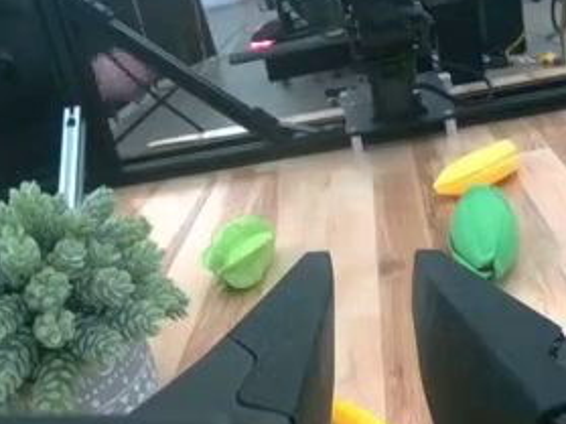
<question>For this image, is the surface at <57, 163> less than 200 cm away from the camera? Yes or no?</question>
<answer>Yes.</answer>
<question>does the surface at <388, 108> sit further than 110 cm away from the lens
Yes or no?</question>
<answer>No.</answer>
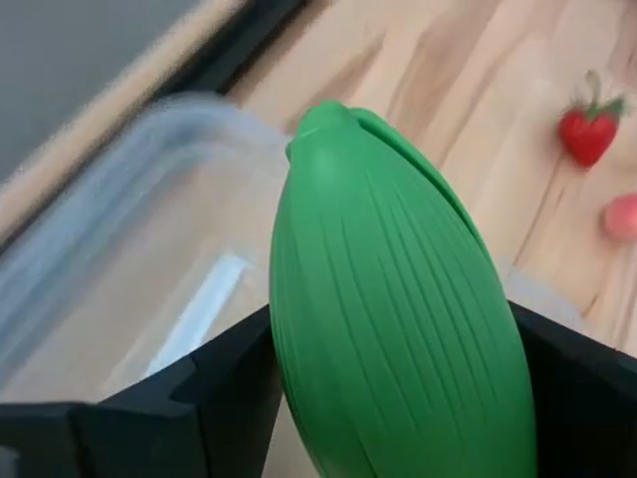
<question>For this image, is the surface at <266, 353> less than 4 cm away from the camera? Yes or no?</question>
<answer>No.</answer>
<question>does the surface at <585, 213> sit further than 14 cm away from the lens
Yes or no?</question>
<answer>Yes.</answer>
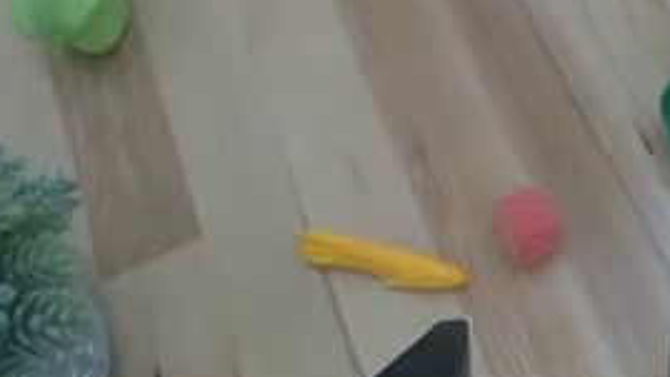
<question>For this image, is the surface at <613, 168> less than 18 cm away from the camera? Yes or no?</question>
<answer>No.</answer>
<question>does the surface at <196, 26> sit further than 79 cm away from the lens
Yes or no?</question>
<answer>No.</answer>
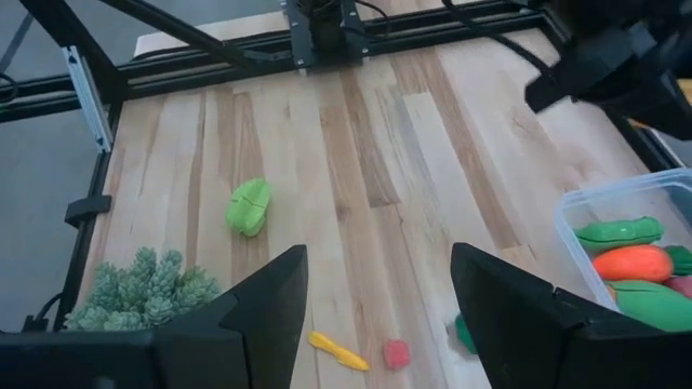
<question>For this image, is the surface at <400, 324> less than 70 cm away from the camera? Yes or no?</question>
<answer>Yes.</answer>
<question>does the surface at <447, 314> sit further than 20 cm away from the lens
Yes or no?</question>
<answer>Yes.</answer>
